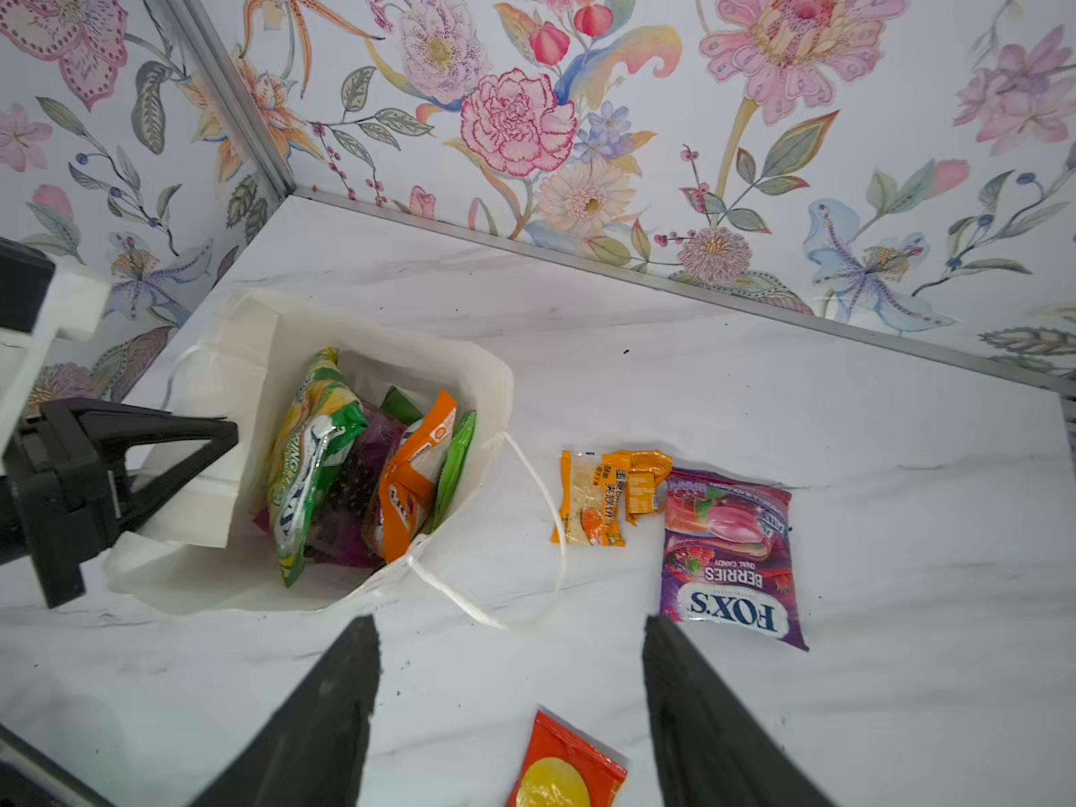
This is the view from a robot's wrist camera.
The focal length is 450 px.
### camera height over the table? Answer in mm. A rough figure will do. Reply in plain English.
The camera is at 509 mm.

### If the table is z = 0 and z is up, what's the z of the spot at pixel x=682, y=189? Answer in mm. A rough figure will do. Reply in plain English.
Its height is 112 mm.

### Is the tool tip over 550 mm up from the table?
No.

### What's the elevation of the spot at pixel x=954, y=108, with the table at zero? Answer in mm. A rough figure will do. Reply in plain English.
Its height is 241 mm.

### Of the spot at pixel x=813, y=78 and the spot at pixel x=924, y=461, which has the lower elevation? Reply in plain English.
It's the spot at pixel x=924, y=461.

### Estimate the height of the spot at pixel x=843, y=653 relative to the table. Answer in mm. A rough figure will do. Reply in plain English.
Its height is 0 mm.

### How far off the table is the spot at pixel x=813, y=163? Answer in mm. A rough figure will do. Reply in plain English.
Its height is 170 mm.

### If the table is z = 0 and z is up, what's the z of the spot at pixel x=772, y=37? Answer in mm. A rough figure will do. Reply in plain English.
It's 276 mm up.

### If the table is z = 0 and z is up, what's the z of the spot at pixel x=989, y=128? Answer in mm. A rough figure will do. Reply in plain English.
Its height is 229 mm.

